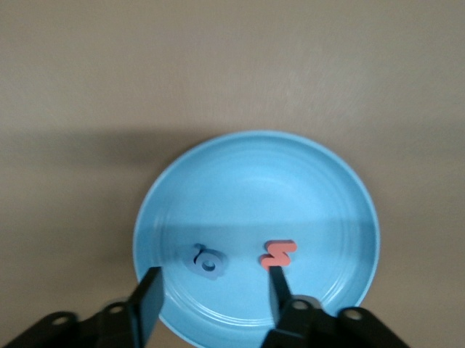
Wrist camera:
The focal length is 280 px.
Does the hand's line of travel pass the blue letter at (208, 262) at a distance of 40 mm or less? yep
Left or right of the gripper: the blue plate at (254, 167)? right
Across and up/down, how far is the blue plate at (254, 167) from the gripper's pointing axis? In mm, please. right 28 mm, up 59 mm
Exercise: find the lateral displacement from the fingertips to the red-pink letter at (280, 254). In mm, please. right 50 mm
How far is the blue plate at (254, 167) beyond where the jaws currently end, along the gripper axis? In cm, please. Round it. around 7 cm
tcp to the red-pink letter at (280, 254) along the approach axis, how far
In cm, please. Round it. around 7 cm
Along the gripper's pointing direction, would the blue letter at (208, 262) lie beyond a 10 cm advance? nope
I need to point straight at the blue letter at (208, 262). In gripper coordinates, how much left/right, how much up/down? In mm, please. left 10 mm, down 25 mm
